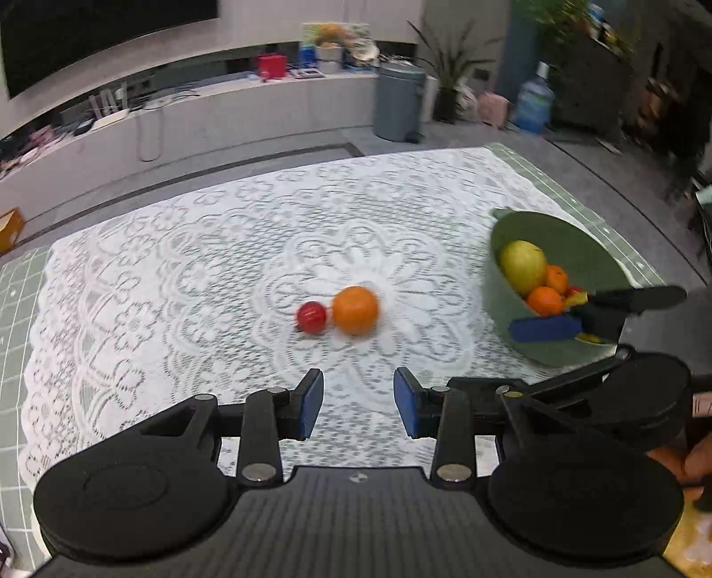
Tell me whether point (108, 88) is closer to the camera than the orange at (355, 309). No
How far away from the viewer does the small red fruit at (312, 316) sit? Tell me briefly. About 31.5 cm.
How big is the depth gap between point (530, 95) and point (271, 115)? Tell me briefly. 43.1 cm.
